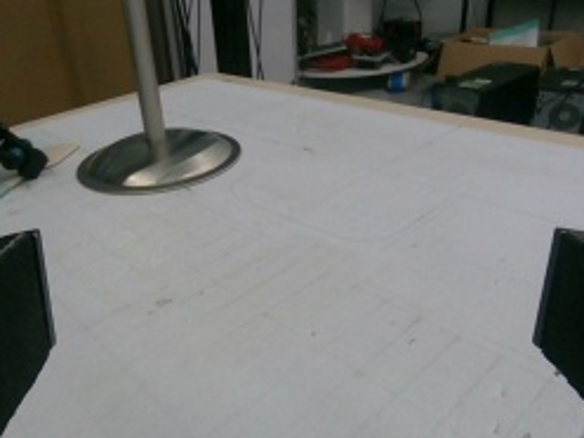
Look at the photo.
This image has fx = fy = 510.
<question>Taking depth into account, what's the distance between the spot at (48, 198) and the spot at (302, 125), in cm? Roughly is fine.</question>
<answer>25 cm</answer>
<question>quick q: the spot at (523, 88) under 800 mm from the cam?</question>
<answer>Nope</answer>
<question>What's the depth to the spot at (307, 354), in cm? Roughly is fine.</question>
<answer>23 cm</answer>
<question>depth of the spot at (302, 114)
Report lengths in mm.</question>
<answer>561 mm</answer>
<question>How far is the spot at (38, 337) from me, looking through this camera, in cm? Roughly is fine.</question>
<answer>8 cm</answer>
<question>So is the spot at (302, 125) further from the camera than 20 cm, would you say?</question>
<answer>Yep</answer>
